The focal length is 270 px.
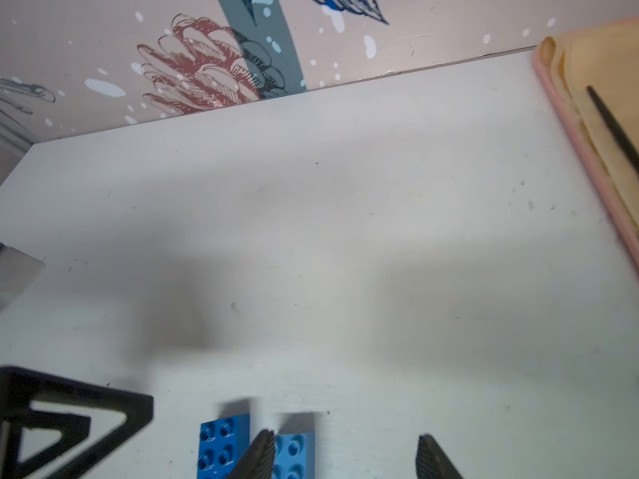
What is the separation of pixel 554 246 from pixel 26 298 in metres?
0.616

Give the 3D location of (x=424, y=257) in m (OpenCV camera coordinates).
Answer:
(0.099, 0.016, 0.245)

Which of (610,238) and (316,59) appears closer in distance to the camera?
(610,238)

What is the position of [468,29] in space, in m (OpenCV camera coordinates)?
(0.212, -0.277, 0.360)

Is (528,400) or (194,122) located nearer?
(528,400)

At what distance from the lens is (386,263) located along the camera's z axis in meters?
0.254

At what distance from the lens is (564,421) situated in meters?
0.168

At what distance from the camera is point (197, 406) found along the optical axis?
25.8 centimetres

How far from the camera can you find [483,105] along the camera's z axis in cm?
29.2

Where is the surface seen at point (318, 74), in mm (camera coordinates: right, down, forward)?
(1, -239, 419)

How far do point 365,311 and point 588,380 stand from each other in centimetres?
16.6

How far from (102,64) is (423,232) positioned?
0.595 meters

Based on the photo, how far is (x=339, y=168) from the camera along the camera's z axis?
32.1 centimetres

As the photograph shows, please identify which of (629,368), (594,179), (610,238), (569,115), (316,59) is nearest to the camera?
(629,368)

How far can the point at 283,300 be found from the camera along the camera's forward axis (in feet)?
0.898

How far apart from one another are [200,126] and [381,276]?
1.218 ft

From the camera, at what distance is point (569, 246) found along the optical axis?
208 mm

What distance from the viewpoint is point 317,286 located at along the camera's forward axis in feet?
0.879

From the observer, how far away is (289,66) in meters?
0.444

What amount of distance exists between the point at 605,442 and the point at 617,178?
196 mm

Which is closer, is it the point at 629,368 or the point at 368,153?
the point at 629,368

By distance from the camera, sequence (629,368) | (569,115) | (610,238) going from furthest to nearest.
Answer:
1. (569,115)
2. (610,238)
3. (629,368)

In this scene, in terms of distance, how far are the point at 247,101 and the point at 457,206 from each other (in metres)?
0.365
